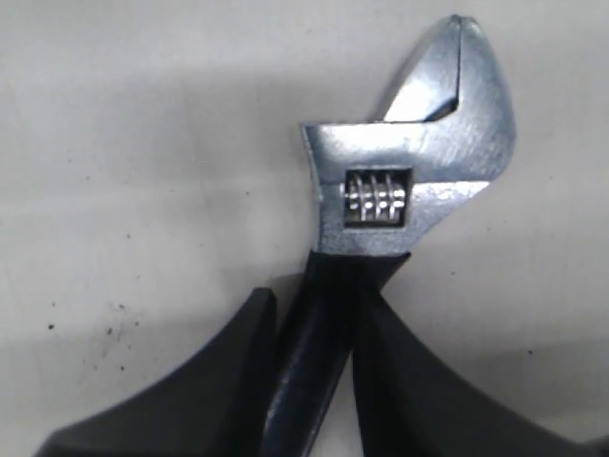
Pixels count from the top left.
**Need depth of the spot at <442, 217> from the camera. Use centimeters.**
11.3 centimeters

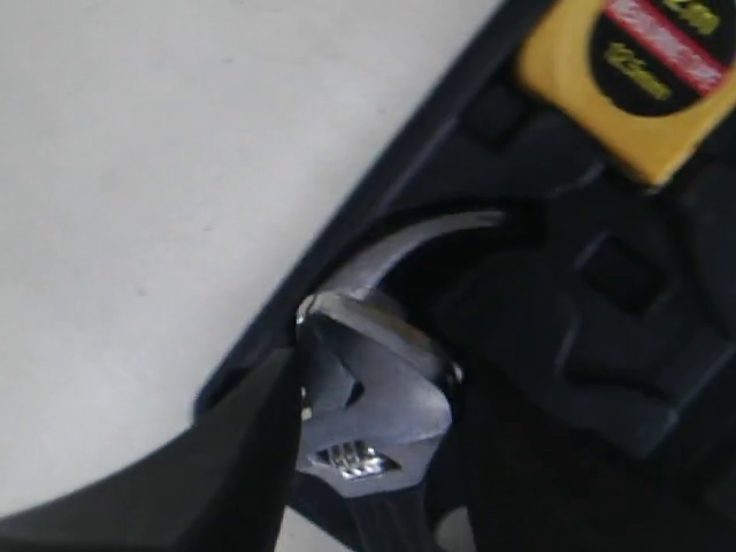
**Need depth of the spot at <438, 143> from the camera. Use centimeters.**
17.2 centimeters

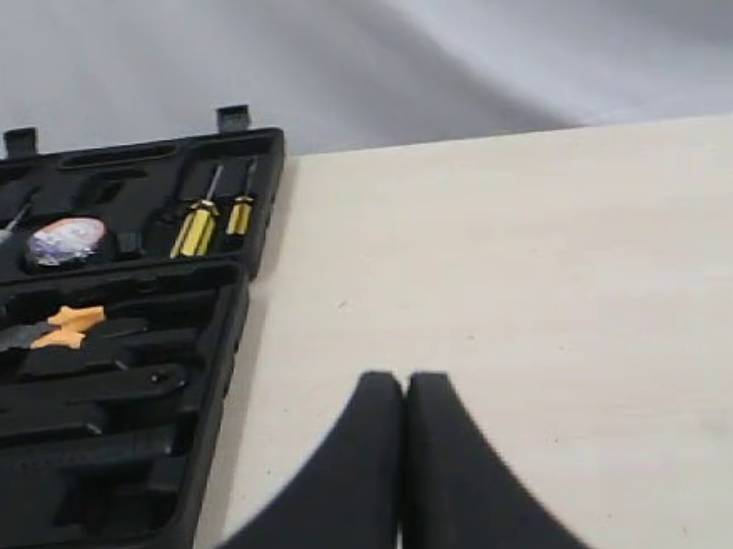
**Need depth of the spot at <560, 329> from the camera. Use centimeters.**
45.5 centimeters

